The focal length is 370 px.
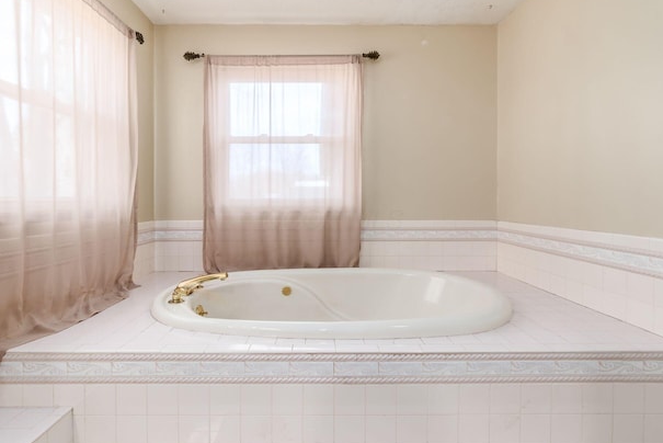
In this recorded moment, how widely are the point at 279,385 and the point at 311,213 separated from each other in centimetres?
150

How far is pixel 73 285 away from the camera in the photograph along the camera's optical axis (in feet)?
5.74

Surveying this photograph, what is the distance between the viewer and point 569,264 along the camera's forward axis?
1994mm

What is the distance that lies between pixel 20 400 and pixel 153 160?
1.82 m

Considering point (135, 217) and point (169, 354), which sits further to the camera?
point (135, 217)

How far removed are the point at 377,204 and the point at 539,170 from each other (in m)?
1.07

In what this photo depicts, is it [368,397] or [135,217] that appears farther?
[135,217]

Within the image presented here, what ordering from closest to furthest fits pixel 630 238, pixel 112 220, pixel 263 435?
pixel 263 435, pixel 630 238, pixel 112 220

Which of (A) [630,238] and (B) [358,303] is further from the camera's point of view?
(B) [358,303]

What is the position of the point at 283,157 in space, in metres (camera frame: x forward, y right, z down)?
(2.63, -0.34, -0.45)

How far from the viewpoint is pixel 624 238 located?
63.8 inches

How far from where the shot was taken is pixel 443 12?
8.31ft

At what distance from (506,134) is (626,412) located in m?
1.88

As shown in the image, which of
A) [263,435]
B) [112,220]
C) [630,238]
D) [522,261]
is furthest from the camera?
[522,261]

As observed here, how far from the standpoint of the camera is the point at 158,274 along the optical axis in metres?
2.70

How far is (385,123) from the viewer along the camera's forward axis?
273cm

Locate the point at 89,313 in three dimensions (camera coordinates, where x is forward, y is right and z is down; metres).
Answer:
(1.73, -1.12, 0.42)

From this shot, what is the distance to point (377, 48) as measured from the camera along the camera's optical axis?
270 centimetres

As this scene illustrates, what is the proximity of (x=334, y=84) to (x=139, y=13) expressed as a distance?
1.37 metres

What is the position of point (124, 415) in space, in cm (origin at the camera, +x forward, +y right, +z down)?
(127, -70, 66)

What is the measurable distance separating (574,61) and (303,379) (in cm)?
201

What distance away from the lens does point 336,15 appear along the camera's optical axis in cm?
255

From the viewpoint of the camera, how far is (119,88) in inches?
84.0
